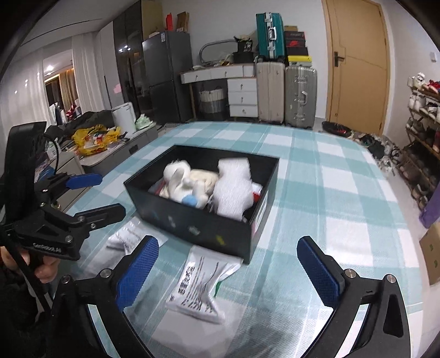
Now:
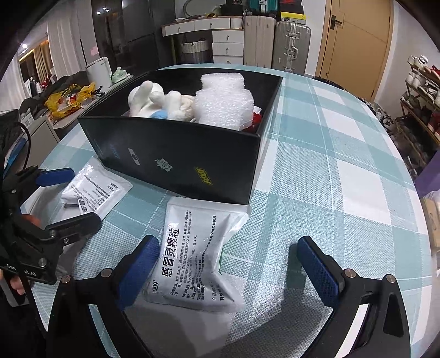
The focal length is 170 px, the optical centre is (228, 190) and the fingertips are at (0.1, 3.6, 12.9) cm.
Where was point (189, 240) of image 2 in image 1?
[200, 274]
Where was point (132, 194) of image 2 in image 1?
[166, 245]
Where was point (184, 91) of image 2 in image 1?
[205, 163]
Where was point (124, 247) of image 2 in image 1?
[156, 279]
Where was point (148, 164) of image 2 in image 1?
[181, 227]
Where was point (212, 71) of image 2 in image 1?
[226, 155]
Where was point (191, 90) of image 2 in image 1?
[210, 163]
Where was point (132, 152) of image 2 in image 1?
[170, 218]
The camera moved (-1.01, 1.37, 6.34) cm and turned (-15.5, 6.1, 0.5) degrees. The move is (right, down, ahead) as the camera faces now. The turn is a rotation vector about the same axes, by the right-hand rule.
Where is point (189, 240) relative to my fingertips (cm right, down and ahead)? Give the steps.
Match in image 1: (200, 274)
Lens distortion: too large to triangulate
Depth by eye ~ 11.1 cm
Right of the camera = (x - centre x) * depth / focal length = (189 - 228) * 11.1 / 170 = -2.5 cm
Down from the camera = (y - centre y) * depth / focal length = (240 - 190) * 11.1 / 170 = 3.3 cm
From the fingertips = (right, down, depth) - fingertips = (-2.5, 3.3, 11.1) - (0.1, 3.6, 12.9) = (-2.6, -0.3, -1.8) cm
Between the fingers? maybe
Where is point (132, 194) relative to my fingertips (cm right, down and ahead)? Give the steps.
Match in image 1: (166, 245)
Lens distortion: too large to triangulate
Depth by eye ~ 14.2 cm
Right of the camera ~ -9.1 cm
Down from the camera ~ 0.3 cm
From the fingertips = (right, down, depth) - fingertips = (-9.1, 0.3, 14.2) - (0.1, 3.6, 12.9) = (-9.2, -3.3, 1.3) cm
Between the fingers? no
